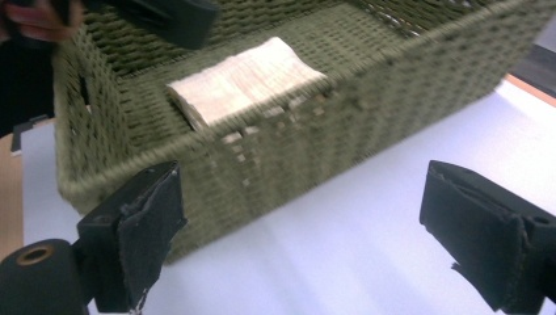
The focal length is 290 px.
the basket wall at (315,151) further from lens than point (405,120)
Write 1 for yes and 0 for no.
0

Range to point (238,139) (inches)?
6.0

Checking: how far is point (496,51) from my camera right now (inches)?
9.4

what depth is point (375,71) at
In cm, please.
17.1

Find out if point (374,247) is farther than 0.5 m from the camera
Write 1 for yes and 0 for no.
0

